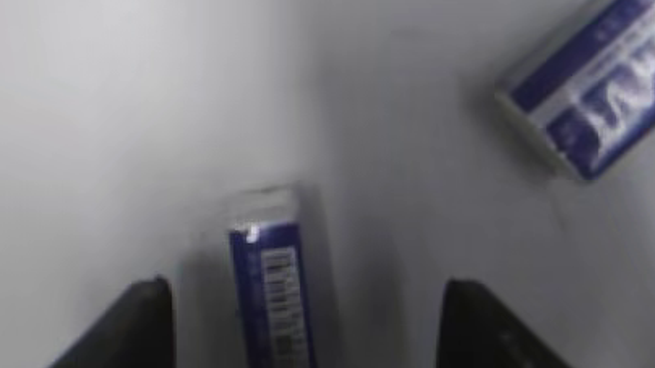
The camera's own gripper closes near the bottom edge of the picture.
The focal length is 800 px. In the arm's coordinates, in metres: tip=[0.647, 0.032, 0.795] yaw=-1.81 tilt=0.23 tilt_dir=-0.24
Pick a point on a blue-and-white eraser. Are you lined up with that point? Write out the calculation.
Blue-and-white eraser: pixel (279, 365)
Spot straight below the gripper: (305, 346)
Error right in the image ≈ -0.003 m
Error up in the image ≈ -0.003 m
Image right, in the arm's axes = (cos(yaw), sin(yaw)) = (cos(-1.81), sin(-1.81)) = (-0.237, -0.972)
Image up, in the arm's axes = (-sin(yaw), cos(yaw)) = (0.972, -0.237)
Move = error right × image right + error up × image up = -0.003 × (-0.237, -0.972) + (-0.003) × (0.972, -0.237) = (-0.002, 0.004) m
New position = tip + move = (0.647, 0.032) + (-0.002, 0.004) = (0.645, 0.036) m
Length of the move = √((-0.002)² + 0.004²) = 0.004 m
Lined up (within 0.02 m)? 0.004 < 0.02, so yes
